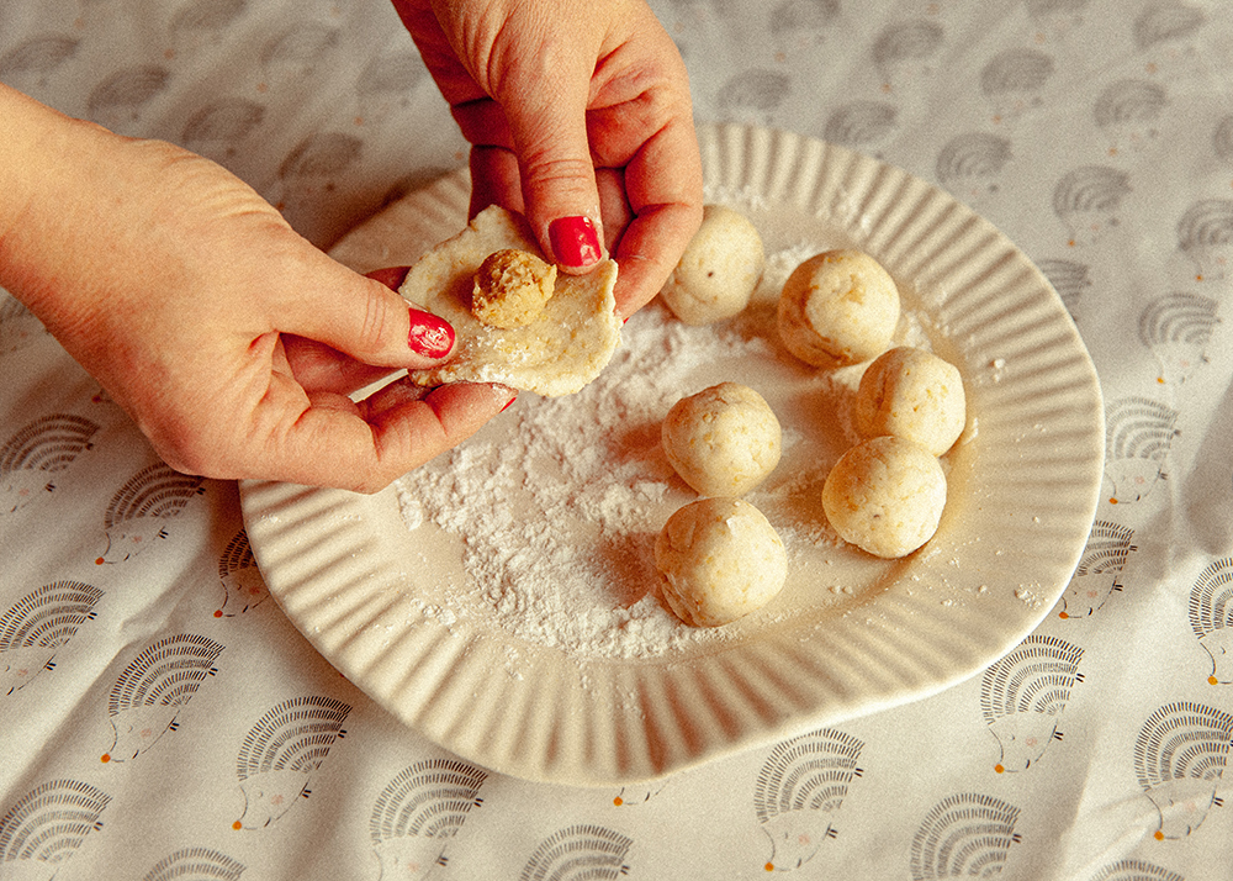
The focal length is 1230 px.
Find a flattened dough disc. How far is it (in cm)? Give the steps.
Location: (524, 347)
Opposite edges: (411, 268), (610, 357)
Size in pixels = sqrt((610 - 411)**2 + (357 - 268)**2) = 218 px
Physical size ~ 6.8 cm
Distance from the camera = focal length * physical size / size in pixels = 1230 * 6.8 / 218 = 38.4 cm
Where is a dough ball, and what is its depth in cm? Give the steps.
Location: (719, 562)
Opposite edges: (665, 581), (779, 539)
Size in pixels = sqrt((779 - 665)**2 + (581 - 539)**2) = 121 px
Physical size ~ 3.5 cm
Distance from the camera = focal length * physical size / size in pixels = 1230 * 3.5 / 121 = 35.6 cm
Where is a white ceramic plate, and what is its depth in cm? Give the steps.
Location: (809, 626)
Opposite edges: (347, 675), (1093, 373)
Size in pixels = sqrt((1093 - 347)**2 + (675 - 373)**2) = 805 px
Physical size ~ 24.3 cm
Distance from the camera = focal length * physical size / size in pixels = 1230 * 24.3 / 805 = 37.1 cm
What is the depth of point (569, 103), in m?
0.368
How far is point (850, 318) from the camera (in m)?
0.396
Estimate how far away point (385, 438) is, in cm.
36.6
